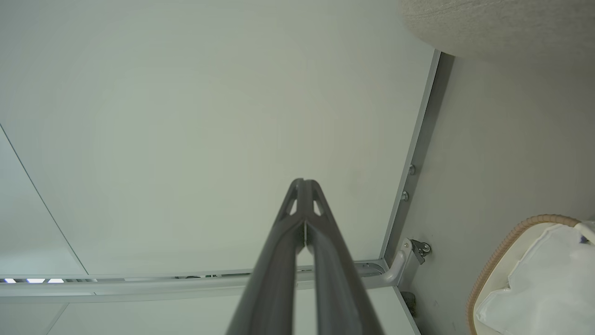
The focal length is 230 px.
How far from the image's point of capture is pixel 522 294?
36.5cm

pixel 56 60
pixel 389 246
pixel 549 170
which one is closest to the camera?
pixel 549 170

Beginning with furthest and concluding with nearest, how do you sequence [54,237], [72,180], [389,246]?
[389,246]
[54,237]
[72,180]

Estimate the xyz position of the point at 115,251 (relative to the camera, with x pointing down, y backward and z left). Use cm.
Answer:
(30.4, -79.3, 64.9)

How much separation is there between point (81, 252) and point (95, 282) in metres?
0.13

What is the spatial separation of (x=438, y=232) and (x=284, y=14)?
76.5 centimetres

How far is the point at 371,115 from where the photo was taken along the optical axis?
26.22 inches

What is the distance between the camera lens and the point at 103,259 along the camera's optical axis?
805 mm

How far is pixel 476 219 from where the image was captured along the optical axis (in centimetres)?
56.9

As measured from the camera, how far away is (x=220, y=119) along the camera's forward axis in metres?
0.63

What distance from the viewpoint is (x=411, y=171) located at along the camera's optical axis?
84.2 cm

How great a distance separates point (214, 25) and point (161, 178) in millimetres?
456

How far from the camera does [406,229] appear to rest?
2.933ft

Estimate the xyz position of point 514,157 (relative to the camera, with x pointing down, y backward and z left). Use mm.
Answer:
(-21, -467, -465)

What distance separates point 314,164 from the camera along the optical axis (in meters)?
0.72

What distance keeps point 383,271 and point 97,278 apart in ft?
3.68

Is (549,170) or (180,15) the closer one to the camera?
(549,170)

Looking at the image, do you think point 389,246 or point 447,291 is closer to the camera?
point 447,291

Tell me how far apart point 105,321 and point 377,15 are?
119.9 cm

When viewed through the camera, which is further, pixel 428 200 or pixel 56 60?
pixel 428 200

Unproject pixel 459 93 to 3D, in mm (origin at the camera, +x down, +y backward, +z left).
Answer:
(-204, -616, -451)

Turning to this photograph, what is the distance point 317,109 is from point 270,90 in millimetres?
141

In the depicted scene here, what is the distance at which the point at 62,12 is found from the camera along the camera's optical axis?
47.1 centimetres
